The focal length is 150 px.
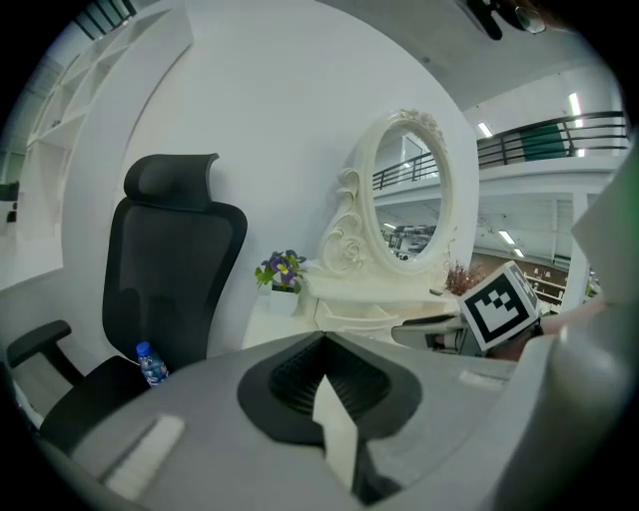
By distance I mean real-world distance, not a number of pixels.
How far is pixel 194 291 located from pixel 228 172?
36.8cm

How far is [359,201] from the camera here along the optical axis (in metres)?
0.419

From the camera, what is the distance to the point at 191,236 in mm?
305

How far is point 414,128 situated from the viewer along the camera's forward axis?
0.448 metres

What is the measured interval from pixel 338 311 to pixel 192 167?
1.673 feet

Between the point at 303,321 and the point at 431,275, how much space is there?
0.585m

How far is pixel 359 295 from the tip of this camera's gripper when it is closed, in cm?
24.9

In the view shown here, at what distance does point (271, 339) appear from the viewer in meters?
0.256

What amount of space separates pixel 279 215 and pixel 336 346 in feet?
1.434

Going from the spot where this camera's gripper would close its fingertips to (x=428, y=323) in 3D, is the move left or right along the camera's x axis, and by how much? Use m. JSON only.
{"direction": "right", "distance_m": 0.140}

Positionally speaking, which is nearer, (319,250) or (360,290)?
(360,290)

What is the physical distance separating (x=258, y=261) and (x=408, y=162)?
69.1 cm

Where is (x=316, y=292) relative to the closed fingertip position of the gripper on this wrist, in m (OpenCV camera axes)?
(-0.018, 0.023, 0.199)

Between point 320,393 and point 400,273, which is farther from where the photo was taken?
point 400,273

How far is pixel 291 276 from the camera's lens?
0.315 meters

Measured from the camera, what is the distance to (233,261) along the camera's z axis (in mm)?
328

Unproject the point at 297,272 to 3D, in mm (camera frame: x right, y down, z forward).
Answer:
(-56, 39, 350)

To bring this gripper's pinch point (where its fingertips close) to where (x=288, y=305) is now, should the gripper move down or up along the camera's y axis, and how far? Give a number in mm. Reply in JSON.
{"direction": "down", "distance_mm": 63}

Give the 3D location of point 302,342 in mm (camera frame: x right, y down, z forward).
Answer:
(-12, 55, 88)

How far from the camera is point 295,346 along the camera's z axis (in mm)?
82

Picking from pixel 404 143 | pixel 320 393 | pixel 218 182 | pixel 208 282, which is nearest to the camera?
pixel 320 393

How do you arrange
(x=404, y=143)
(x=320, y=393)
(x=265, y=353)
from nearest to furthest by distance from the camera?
1. (x=265, y=353)
2. (x=320, y=393)
3. (x=404, y=143)

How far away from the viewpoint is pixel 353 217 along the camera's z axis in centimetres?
42.3

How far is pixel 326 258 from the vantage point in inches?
16.76

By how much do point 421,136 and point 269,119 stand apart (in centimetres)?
61.4

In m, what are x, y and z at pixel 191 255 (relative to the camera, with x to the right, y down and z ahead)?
(-0.314, -0.001, 0.299)
